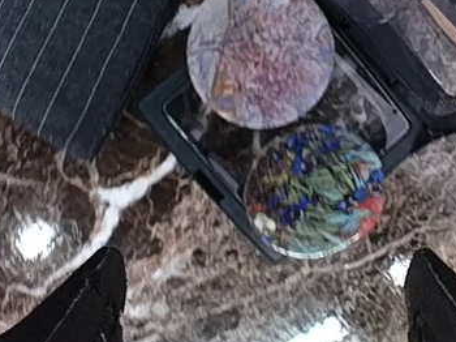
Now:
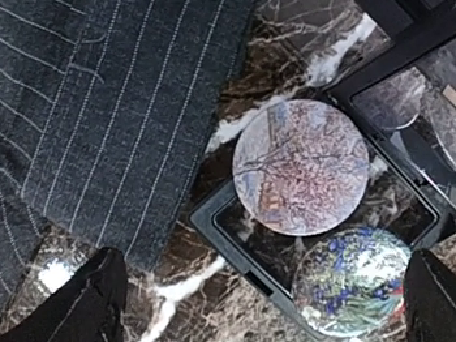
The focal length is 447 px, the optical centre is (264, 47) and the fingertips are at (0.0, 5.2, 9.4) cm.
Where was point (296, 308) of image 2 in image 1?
[248, 217]
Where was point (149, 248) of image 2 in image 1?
[91, 135]
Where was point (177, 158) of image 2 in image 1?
[131, 38]
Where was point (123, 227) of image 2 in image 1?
[66, 112]
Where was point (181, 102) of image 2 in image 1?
out of view
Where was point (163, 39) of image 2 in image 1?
out of view
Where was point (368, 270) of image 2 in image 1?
[329, 175]
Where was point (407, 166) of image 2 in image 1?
[377, 62]
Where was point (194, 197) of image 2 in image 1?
[146, 85]
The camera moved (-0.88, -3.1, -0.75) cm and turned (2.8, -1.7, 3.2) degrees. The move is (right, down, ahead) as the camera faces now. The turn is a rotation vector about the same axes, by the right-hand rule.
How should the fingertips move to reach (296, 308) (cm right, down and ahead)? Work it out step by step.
Same point in image 1: (248, 217)
Lens distortion: too large to triangulate
Depth ≈ 13.4 cm
Right of the camera ≈ 1.1 cm
Down from the camera ≈ 8.8 cm
From the fingertips = (right, down, depth) - fingertips = (1.1, 8.8, 13.4) - (0.0, 5.2, 9.4) = (1.1, 3.6, 4.0) cm
Between the fingers? no
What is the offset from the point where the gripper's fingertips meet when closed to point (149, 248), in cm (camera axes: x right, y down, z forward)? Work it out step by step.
Same point in image 1: (91, 135)
Lens distortion: too large to triangulate
Depth ≈ 13.7 cm
Right of the camera ≈ -3.9 cm
Down from the camera ≈ 6.8 cm
From the fingertips = (right, down, depth) - fingertips = (-3.9, 6.8, 13.7) - (0.0, 5.2, 9.4) = (-3.9, 1.6, 4.3) cm
Between the fingers? no
